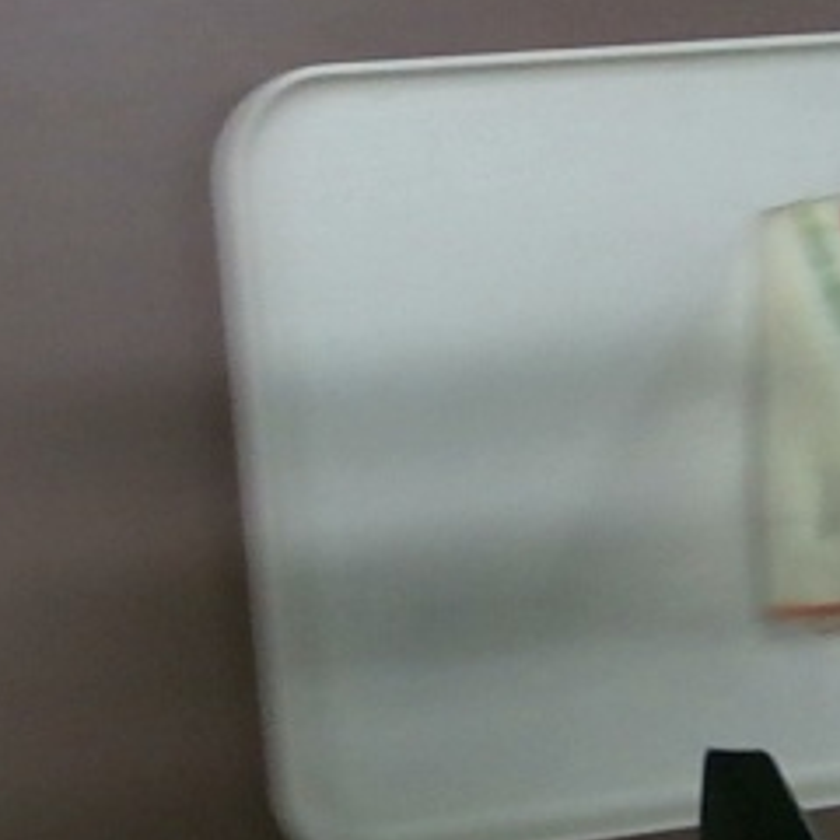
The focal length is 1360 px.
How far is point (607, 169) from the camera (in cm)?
44.0
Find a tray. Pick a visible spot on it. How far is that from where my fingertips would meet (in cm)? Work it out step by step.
Where the fingertips would meet: at (314, 768), depth ≈ 16.3 cm
Tray: at (481, 253), depth ≈ 43.8 cm
Ahead = object depth - fingertip depth = 43.8 - 16.3 = 27.5 cm
Right of the fingertips ≈ 3.3 cm
Down from the fingertips ≈ -7.8 cm
Straight-line distance = √(ahead² + right² + down²) = √(27.5² + 3.3² + (-7.8)²) = 28.8 cm
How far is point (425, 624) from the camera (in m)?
0.451
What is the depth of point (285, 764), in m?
0.452
